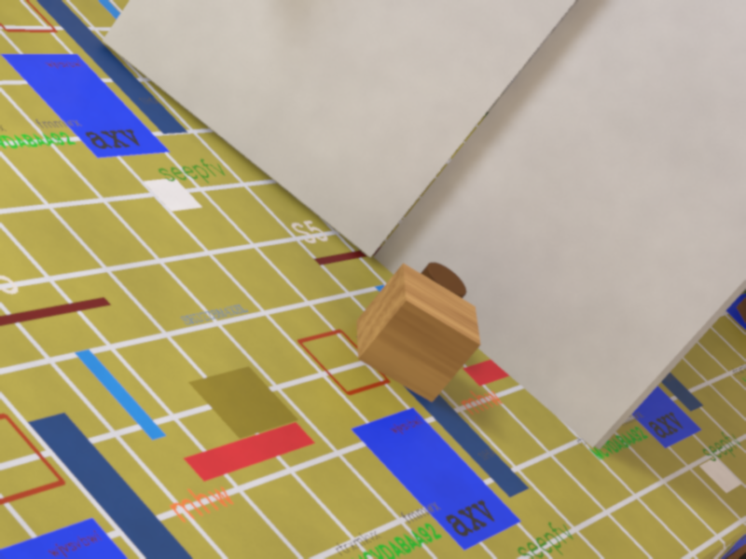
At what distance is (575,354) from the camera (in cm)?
106.1

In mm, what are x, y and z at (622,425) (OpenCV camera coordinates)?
(140, 82, 1119)

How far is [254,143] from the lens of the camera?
3.520 ft

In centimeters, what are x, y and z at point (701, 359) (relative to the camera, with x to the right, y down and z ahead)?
(21.1, 5.1, 127.9)

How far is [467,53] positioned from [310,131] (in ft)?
0.319

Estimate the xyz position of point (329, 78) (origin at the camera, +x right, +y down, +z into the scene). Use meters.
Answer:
(-0.023, -0.106, 1.051)

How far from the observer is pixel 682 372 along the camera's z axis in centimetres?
124.0

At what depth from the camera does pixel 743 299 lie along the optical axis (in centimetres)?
139.8

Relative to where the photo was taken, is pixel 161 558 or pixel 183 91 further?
pixel 183 91

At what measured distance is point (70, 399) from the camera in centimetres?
79.8

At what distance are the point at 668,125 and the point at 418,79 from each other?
13.2cm

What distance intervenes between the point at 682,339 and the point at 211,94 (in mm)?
282

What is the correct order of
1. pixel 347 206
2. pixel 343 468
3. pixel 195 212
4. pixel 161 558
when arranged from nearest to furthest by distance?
1. pixel 161 558
2. pixel 343 468
3. pixel 195 212
4. pixel 347 206

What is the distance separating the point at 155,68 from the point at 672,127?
0.915ft

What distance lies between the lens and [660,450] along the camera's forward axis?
44.29 inches

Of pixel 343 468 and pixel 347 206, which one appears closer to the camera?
pixel 343 468

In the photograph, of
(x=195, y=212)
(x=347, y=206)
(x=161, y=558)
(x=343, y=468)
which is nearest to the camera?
(x=161, y=558)

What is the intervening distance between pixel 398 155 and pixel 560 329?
0.416 feet

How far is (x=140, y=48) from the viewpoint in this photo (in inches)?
42.25

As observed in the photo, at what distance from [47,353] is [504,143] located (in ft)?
1.065

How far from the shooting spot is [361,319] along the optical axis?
3.306 ft

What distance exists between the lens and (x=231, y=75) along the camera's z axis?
1.065 metres

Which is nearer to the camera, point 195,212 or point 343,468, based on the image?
point 343,468
